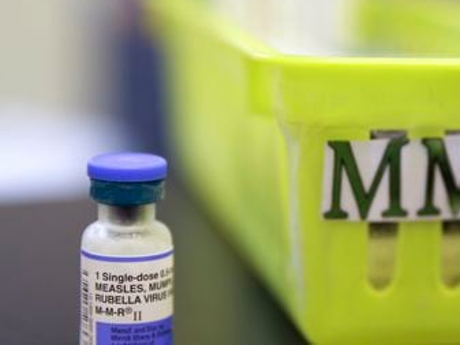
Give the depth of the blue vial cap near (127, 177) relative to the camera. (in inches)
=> 12.3 in
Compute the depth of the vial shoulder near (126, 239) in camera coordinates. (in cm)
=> 31.6 cm
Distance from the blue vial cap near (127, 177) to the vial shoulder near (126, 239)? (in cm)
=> 1.2 cm
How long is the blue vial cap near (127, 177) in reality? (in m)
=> 0.014 m
